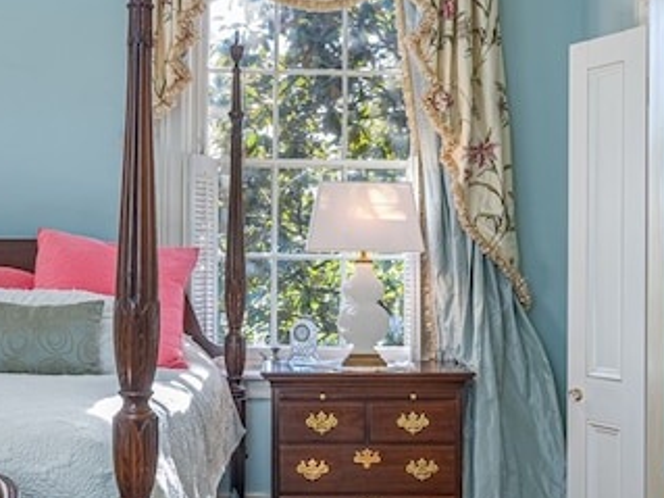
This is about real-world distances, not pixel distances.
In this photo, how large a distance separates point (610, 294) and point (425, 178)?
99 cm

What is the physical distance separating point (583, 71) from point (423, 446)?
5.02 feet

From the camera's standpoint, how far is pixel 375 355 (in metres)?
3.76

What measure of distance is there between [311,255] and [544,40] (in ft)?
4.55

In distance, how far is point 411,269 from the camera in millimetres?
4062

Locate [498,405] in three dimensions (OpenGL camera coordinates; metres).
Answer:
(0.69, -0.65, -3.81)

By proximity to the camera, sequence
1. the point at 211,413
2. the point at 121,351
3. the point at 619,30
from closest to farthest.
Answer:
1. the point at 121,351
2. the point at 211,413
3. the point at 619,30

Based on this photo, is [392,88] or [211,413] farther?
[392,88]

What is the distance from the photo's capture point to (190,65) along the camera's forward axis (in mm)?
4042

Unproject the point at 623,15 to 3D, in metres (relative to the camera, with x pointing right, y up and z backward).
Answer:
(1.11, 0.89, -3.57)

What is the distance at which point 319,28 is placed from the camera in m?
4.19

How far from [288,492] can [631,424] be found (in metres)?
1.29

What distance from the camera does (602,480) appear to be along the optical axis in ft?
11.0

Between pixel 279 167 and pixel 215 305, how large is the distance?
0.69 m

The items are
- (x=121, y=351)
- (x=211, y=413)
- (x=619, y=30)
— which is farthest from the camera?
(x=619, y=30)

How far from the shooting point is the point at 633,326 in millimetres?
3182

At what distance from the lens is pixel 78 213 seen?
394 cm

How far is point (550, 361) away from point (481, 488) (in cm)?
65

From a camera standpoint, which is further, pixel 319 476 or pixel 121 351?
pixel 319 476

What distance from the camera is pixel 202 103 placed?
4099 mm

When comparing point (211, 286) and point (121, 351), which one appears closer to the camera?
point (121, 351)

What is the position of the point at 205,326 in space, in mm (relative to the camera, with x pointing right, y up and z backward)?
(-559, -339, -4009)

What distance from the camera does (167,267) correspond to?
11.6 ft
